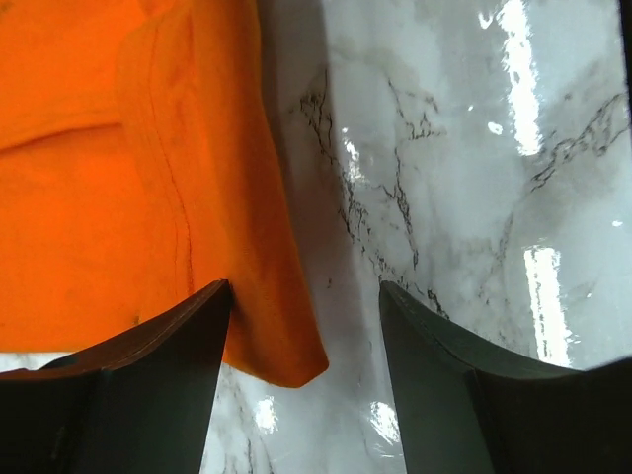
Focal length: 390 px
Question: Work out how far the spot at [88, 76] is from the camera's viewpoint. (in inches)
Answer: 7.6

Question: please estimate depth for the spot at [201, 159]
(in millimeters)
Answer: 150

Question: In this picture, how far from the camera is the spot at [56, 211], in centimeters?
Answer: 20.0

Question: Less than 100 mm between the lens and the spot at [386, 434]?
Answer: nope

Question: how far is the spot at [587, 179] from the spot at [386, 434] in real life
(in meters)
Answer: 0.122

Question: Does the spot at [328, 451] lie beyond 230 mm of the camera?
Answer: nope

